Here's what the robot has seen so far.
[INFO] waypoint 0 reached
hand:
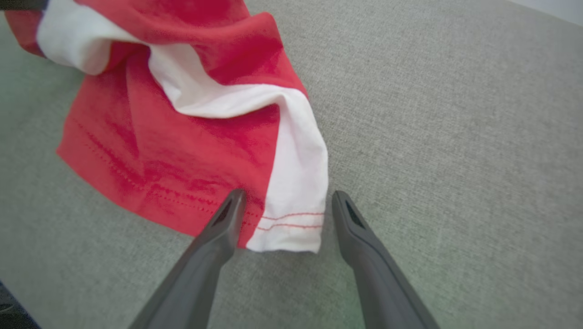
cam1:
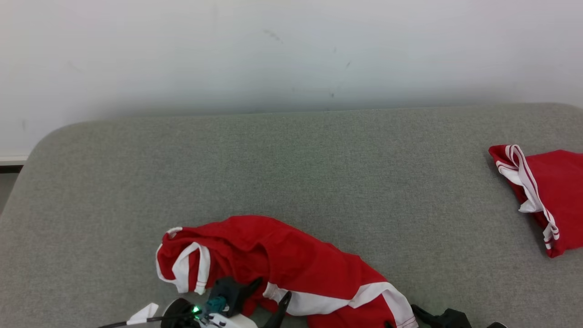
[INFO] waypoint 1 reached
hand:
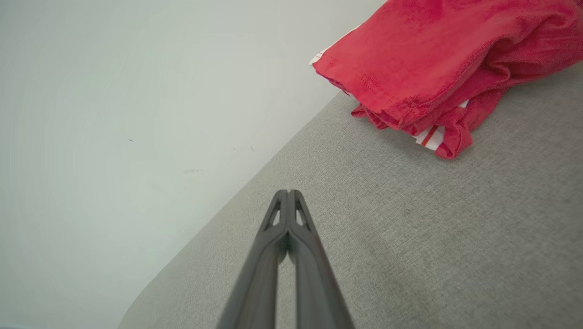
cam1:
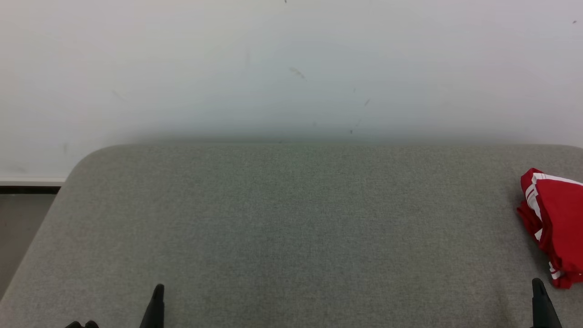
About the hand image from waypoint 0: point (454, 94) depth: 0.129 m
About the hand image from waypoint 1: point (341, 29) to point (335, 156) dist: 0.428 m
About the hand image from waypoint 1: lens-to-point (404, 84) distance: 0.169 m
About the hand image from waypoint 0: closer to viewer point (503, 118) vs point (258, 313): Point (258, 313)
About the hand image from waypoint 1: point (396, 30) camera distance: 0.200 m
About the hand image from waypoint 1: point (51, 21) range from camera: 0.431 m
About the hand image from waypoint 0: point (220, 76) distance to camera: 0.119 m
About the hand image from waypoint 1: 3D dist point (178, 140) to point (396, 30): 0.561 m
